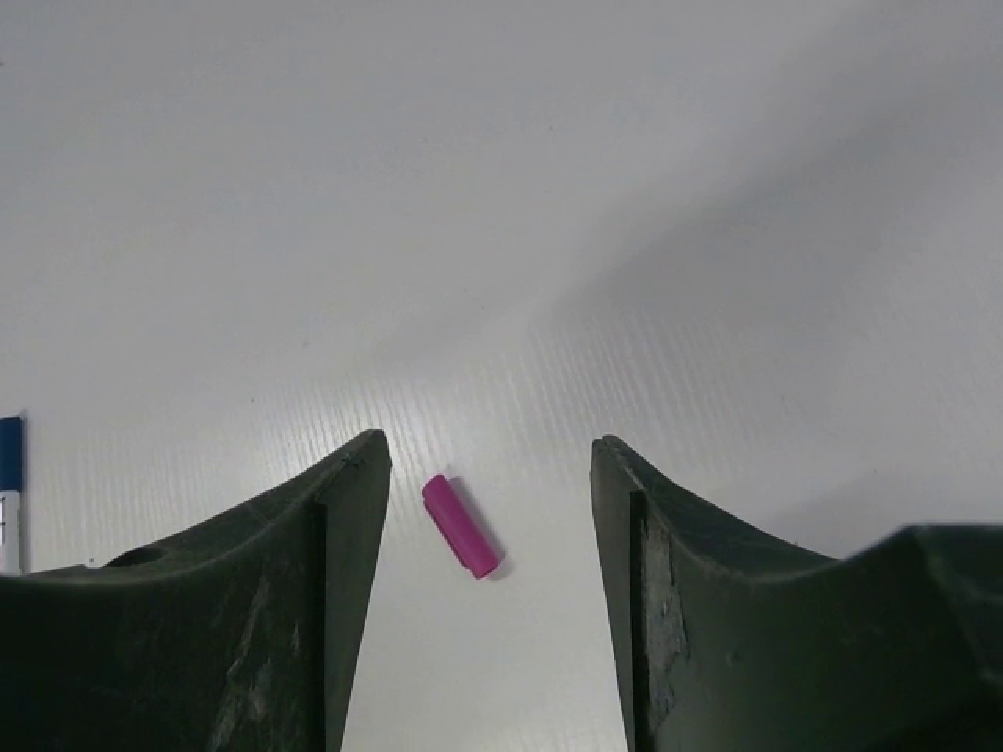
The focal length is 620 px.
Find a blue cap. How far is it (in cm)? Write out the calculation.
Position in the image: (11, 426)
Edge pixels: (11, 419), (11, 489)
Apparent span = 489 - 419 = 70 px
Physical span ≈ 3.9 cm
Distance = focal length · physical span / apparent span = 620 · 3.9 / 70 = 34.5 cm
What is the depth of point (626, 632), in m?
0.11
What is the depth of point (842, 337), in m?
0.21
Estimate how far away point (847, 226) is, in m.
0.22
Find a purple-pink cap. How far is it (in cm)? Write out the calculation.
Position in the image: (467, 541)
Edge pixels: (429, 482), (488, 573)
Apparent span = √((488 - 429)² + (573 - 482)²) = 108 px
Physical span ≈ 4.1 cm
Distance = focal length · physical span / apparent span = 620 · 4.1 / 108 = 23.5 cm
